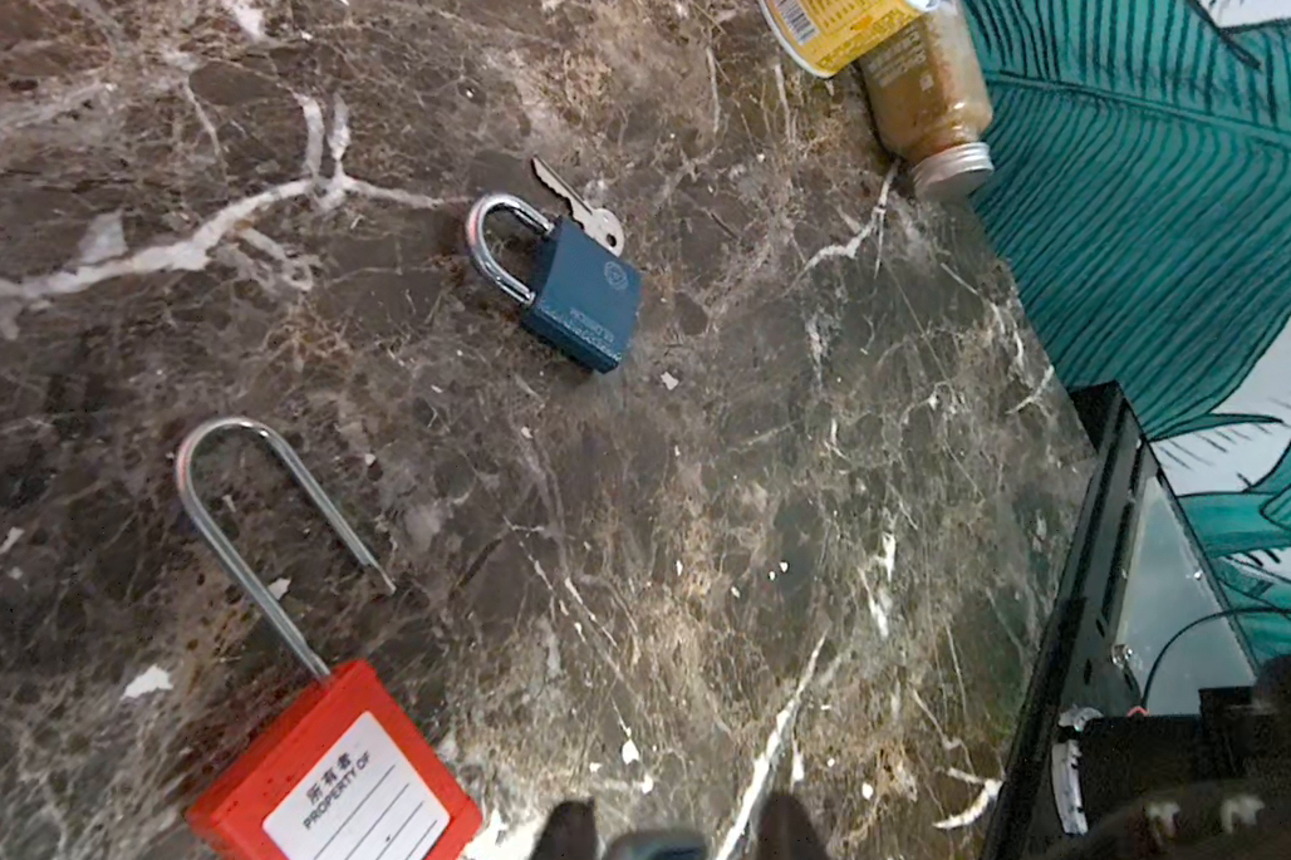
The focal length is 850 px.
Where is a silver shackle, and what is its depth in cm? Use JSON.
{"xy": [227, 423], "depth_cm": 19.3}
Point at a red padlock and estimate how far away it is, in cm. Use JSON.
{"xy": [335, 815], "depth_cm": 17.1}
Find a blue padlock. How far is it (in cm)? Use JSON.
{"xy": [579, 303], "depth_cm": 26.4}
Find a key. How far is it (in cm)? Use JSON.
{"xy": [595, 219], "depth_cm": 30.0}
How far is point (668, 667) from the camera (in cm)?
26.5
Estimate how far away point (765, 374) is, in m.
0.343
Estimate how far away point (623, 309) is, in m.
0.276
